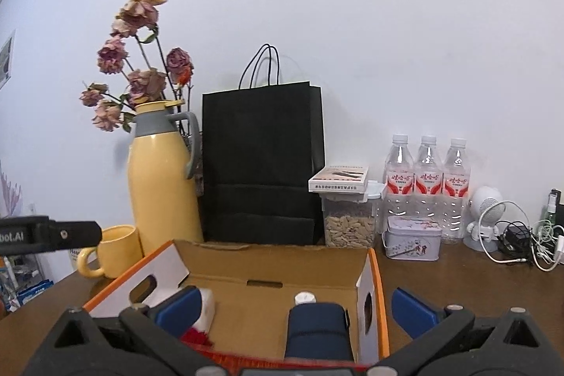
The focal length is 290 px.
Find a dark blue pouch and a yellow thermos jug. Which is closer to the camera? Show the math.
Dark blue pouch: pixel (316, 332), depth ≈ 29.9 cm
Yellow thermos jug: pixel (161, 176), depth ≈ 48.8 cm
Compare the depths: 29.9 < 48.8
Answer: dark blue pouch
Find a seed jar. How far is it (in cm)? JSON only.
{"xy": [348, 219], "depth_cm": 53.7}
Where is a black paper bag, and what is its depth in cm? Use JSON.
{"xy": [262, 164], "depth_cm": 57.3}
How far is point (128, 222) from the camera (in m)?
0.892
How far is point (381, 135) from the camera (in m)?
0.595
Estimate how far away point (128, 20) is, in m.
0.354
